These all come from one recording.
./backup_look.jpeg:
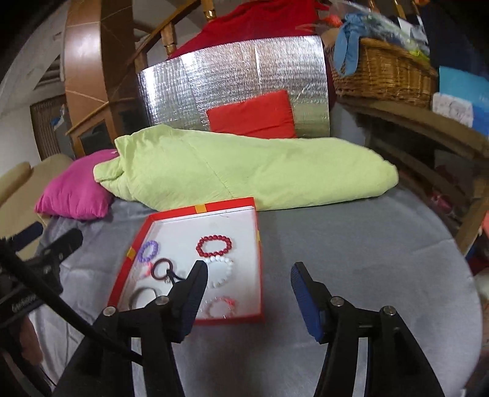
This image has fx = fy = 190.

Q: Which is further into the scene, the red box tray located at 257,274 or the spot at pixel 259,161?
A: The spot at pixel 259,161.
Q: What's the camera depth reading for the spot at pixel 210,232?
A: 0.376 meters.
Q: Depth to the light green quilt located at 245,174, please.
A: 0.411 meters.
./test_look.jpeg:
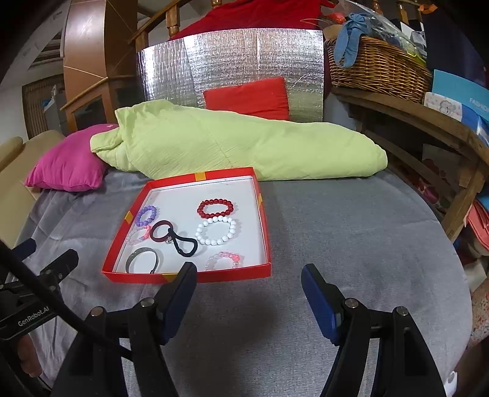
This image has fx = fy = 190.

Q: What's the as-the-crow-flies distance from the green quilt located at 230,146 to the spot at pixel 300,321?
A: 0.378 meters.
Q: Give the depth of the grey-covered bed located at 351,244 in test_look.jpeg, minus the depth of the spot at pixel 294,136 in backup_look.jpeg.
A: -0.518 meters.
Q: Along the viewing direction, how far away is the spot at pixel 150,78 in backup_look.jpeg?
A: 0.728 meters.
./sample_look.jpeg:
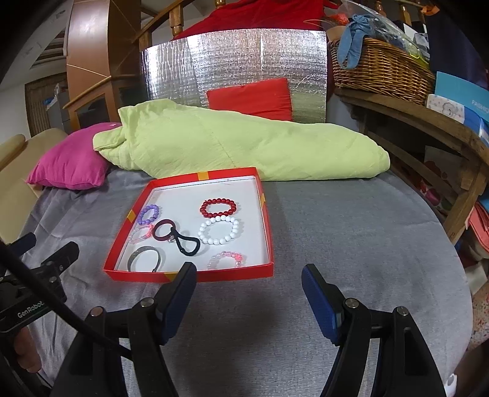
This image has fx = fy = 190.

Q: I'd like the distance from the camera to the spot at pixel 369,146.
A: 0.373 meters.
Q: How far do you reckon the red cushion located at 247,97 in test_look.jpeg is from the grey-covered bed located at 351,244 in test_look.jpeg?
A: 0.810 meters.
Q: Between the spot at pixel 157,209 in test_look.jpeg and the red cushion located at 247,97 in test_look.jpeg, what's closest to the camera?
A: The spot at pixel 157,209 in test_look.jpeg.
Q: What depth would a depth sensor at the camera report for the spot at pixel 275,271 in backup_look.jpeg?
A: 0.281 meters.
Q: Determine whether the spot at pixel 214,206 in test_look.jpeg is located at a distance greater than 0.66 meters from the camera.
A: No.
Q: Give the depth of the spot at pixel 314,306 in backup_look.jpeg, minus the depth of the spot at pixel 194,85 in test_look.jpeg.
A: -0.714 meters.
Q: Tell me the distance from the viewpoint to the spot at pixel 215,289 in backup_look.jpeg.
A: 0.265 meters.
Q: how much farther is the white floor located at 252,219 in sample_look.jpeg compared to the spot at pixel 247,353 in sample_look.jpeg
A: 0.159 meters.
